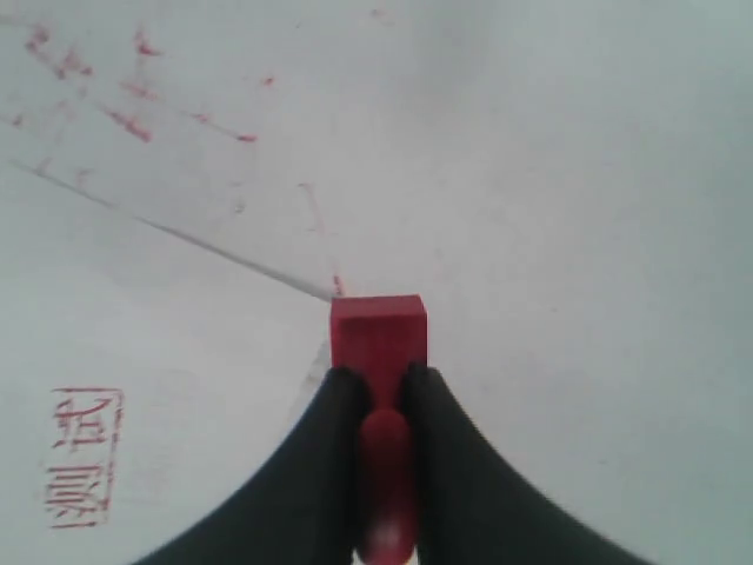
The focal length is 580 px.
What's the real length of the red stamp seen at <87, 414>, longest dimension? Use inches. Just the number.
=> 1.6
Depth to the red stamp seen at <87, 414>, please. Use inches. Just the number.
=> 6.8
